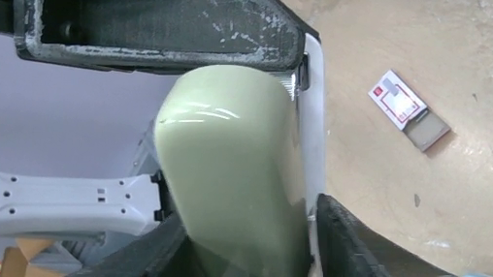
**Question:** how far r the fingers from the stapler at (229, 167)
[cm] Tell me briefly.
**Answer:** The stapler at (229, 167) is located 6.5 centimeters from the end effector's fingertips.

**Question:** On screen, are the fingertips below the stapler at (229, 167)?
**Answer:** Yes.

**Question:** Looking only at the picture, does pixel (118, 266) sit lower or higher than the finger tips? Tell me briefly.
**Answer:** Pixel (118, 266) is lower in the picture.

